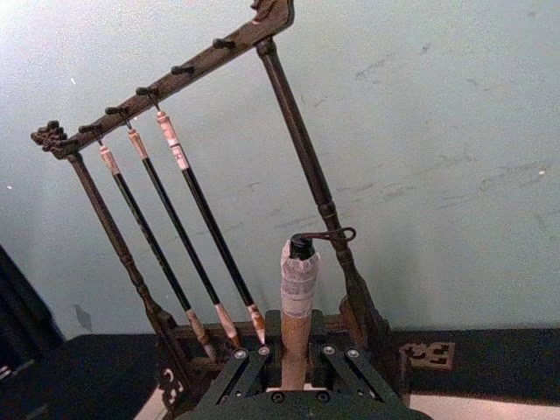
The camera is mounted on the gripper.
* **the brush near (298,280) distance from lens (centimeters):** 12.0
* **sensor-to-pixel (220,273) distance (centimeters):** 51.7
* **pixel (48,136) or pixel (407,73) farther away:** pixel (48,136)
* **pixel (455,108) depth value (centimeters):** 29.2
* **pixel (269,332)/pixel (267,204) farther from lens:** pixel (267,204)
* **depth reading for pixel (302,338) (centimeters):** 14.2
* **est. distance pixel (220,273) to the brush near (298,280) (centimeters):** 41.3
